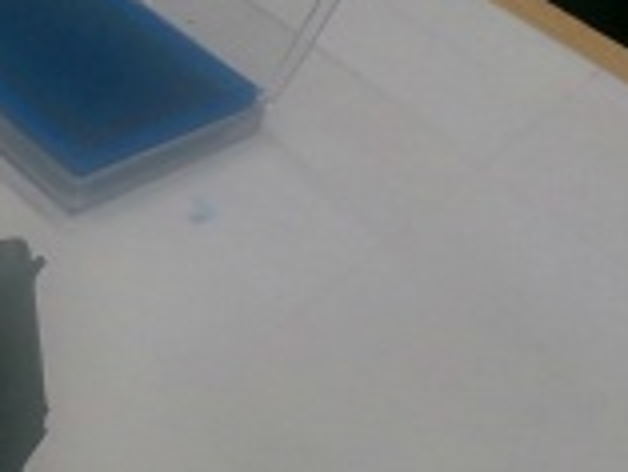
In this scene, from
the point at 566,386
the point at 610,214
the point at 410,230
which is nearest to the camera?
the point at 566,386

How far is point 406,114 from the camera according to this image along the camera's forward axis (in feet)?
1.18

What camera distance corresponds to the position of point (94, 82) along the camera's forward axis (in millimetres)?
283

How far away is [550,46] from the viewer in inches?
17.97

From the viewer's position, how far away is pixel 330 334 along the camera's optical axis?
0.827 feet

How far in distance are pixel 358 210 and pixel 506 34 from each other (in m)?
0.20

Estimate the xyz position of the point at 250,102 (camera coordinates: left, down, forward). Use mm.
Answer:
(22, -46, 301)

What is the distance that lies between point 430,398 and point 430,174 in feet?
0.37

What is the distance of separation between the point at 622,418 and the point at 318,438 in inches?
3.99

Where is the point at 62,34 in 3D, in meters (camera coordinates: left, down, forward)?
(0.086, -0.069, 0.297)

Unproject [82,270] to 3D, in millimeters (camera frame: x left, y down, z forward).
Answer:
(64, 9, 241)

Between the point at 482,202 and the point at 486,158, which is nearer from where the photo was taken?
the point at 482,202

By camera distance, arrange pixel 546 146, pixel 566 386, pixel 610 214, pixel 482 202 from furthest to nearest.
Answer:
pixel 546 146 > pixel 610 214 > pixel 482 202 > pixel 566 386

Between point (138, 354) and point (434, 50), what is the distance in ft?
0.79

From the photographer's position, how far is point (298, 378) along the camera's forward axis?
0.775ft

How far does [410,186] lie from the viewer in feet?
1.06

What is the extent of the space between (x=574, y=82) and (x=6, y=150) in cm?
28.4

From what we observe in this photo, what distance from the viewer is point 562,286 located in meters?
0.30

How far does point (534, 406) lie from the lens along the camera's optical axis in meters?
0.26

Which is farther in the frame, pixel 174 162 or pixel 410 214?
pixel 410 214

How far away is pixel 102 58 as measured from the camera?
294mm

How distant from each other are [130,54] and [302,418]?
0.14m

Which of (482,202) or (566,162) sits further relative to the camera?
(566,162)
